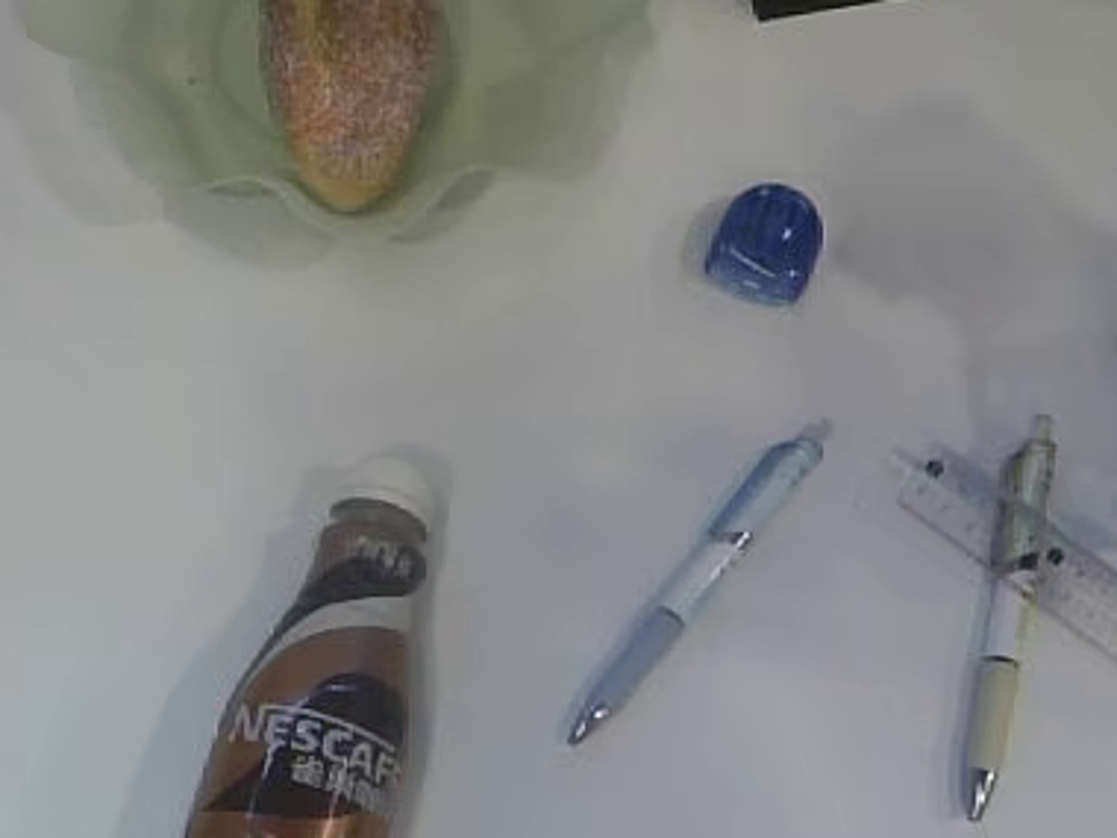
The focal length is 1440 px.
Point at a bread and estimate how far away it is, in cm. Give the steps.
Location: (348, 10)
Endpoints: (266, 77), (427, 77)
Span in pixels = 427 - 266 = 161 px
Physical span: about 5.5 cm
Depth = focal length * physical span / span in pixels = 1440 * 5.5 / 161 = 49.2 cm
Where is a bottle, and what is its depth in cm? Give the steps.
Location: (295, 804)
Endpoints: (237, 694), (406, 743)
Span in pixels = sqrt((406 - 237)^2 + (743 - 694)^2) = 176 px
Physical span: about 5.2 cm
Depth = focal length * physical span / span in pixels = 1440 * 5.2 / 176 = 42.5 cm
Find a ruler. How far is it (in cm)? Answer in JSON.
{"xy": [947, 495], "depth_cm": 50.3}
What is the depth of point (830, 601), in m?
0.491
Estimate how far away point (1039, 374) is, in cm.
52.3
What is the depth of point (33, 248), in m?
0.517
